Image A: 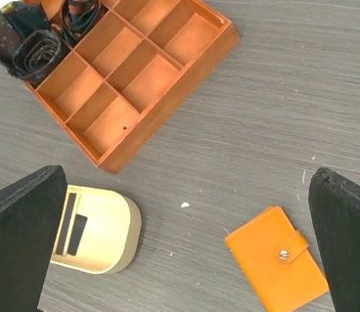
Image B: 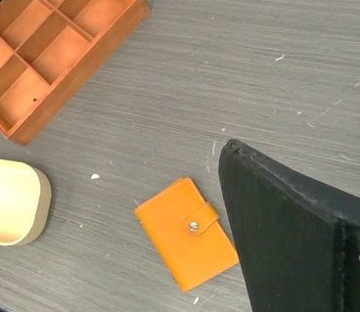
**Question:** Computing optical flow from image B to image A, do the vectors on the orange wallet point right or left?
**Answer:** right

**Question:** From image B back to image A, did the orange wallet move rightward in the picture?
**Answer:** yes

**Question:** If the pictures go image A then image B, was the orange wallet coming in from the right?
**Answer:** yes

